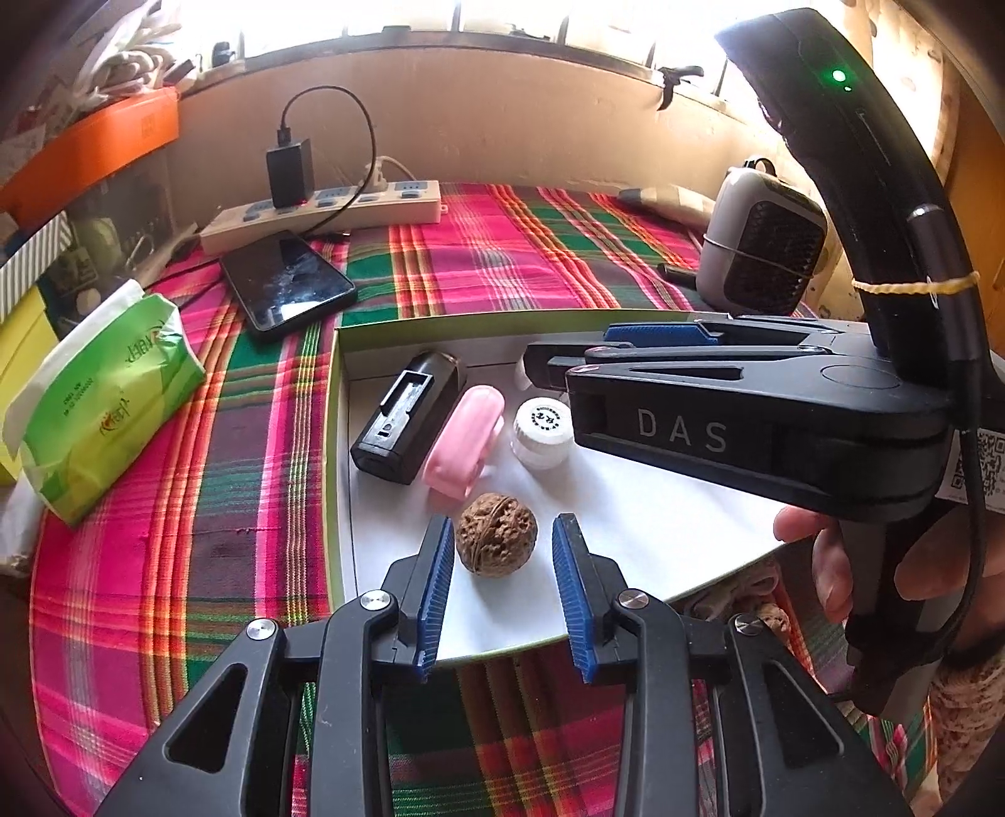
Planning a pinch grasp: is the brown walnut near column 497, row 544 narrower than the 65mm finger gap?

Yes

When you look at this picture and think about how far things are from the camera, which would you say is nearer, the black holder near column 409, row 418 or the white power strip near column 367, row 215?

The black holder, it seems.

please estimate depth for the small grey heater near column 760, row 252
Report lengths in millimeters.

Looks like 240mm.

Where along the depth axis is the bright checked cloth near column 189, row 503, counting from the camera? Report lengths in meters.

Looks like 0.14m.

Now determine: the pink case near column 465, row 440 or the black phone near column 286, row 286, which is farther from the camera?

The black phone is more distant.

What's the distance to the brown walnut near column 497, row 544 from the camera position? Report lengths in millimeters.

125mm or so.

